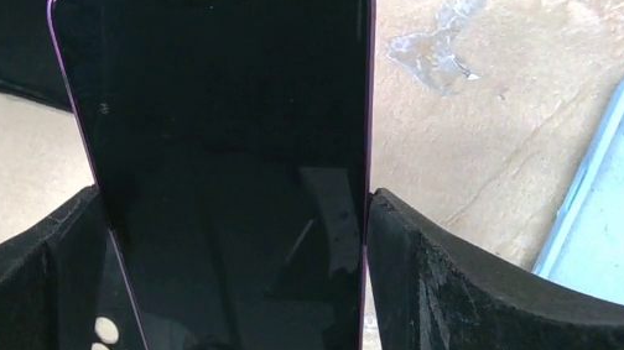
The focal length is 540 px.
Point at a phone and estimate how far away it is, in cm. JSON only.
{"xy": [213, 41], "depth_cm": 11.7}
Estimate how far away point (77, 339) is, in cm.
11.6
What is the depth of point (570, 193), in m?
0.208
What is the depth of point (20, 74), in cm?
28.5
